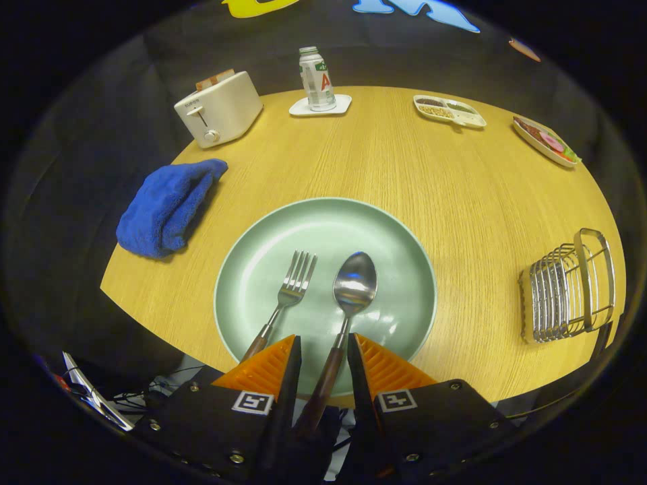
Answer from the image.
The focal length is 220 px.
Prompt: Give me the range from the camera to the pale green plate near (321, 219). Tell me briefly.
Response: Roughly 236 mm from the viewpoint.

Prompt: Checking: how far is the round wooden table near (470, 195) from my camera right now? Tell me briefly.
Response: Estimated at 237 mm.

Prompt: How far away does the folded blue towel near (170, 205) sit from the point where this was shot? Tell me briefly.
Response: Close to 223 mm.

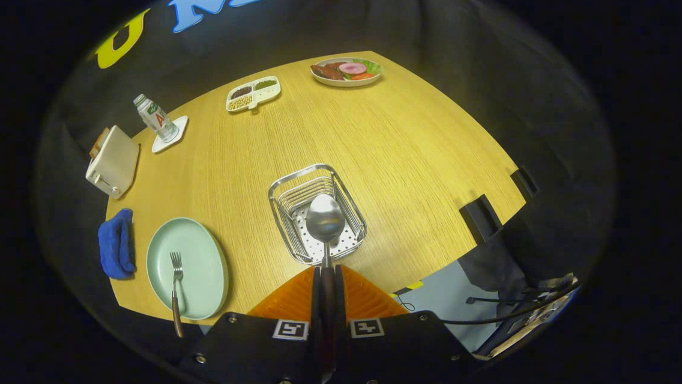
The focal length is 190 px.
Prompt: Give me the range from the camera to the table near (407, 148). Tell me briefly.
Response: Roughly 338 mm from the viewpoint.

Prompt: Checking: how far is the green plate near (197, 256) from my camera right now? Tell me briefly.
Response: Estimated at 233 mm.

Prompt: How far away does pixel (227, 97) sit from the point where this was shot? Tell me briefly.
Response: Close to 458 mm.

